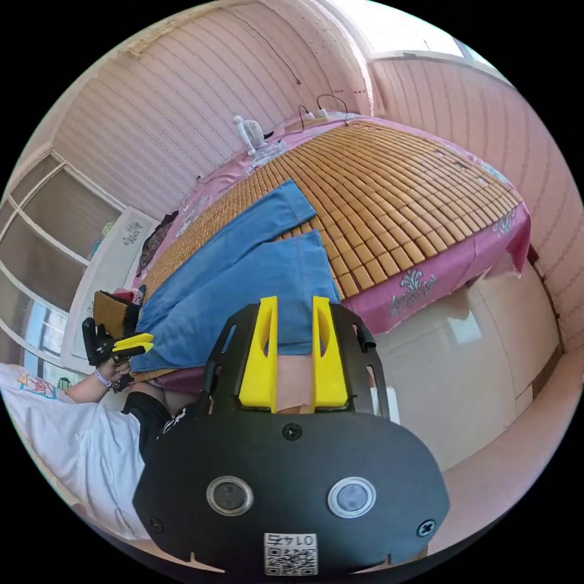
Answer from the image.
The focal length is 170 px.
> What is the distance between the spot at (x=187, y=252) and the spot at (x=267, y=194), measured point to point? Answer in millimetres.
513
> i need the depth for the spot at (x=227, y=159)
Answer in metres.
1.511
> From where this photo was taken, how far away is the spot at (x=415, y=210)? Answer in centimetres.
26.7
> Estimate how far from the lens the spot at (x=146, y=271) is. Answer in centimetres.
121.4
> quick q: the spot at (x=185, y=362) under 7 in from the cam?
No.
